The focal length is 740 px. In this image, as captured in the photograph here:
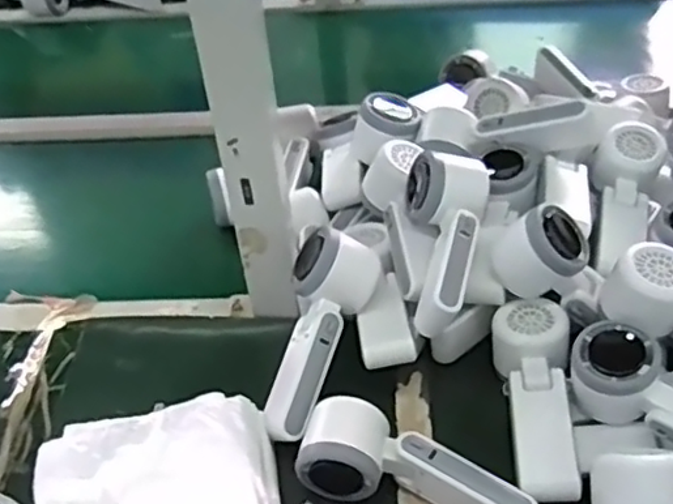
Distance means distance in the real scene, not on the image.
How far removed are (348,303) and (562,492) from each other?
21.1cm

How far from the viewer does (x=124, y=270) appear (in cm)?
222.9

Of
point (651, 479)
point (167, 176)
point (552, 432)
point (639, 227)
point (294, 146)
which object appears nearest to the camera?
point (651, 479)

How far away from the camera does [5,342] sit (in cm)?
65.4

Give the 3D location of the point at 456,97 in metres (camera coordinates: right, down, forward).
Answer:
(0.130, -0.163, 0.814)

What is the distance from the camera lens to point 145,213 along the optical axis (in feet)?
7.100

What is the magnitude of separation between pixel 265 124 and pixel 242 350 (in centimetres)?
20.3

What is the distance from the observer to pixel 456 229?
0.573 m

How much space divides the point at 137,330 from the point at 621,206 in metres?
0.428

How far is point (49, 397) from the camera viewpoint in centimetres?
59.4

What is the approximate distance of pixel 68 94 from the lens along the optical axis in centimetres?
174.5

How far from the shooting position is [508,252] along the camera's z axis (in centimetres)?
57.3

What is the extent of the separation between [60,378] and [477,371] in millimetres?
344

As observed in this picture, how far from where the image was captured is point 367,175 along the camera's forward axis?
68.3 centimetres

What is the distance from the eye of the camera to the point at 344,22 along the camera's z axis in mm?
1194

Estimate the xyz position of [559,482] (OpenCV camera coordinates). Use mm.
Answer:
(148, 152, 471)

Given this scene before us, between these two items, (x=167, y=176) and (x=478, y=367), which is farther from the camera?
(x=167, y=176)

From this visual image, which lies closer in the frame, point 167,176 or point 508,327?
point 508,327

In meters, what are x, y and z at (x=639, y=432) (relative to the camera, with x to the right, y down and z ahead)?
(0.212, 0.127, 0.501)

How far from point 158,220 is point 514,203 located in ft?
5.453

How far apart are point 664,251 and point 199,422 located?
1.155 ft

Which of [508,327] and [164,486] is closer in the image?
[164,486]

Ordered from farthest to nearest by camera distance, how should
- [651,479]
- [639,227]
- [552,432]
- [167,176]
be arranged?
[167,176], [639,227], [552,432], [651,479]
